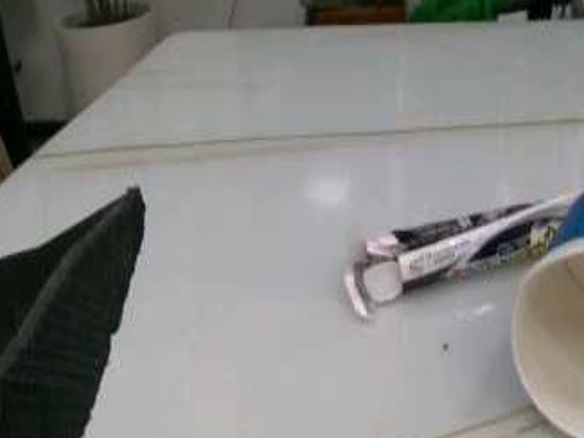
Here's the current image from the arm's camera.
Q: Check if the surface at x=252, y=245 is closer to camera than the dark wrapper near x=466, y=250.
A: no
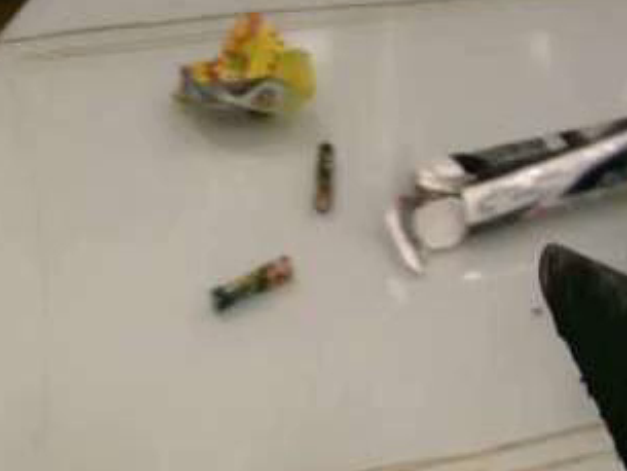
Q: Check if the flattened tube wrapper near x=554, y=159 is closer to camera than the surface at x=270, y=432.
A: no
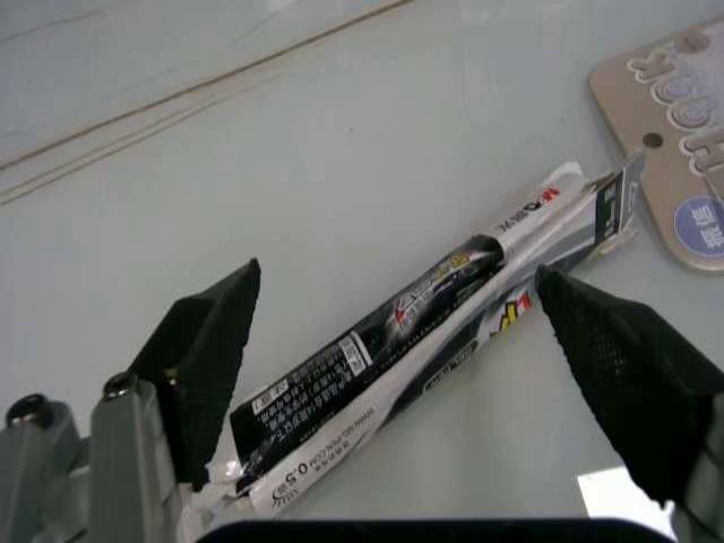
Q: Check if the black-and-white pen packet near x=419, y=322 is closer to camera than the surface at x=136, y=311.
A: yes
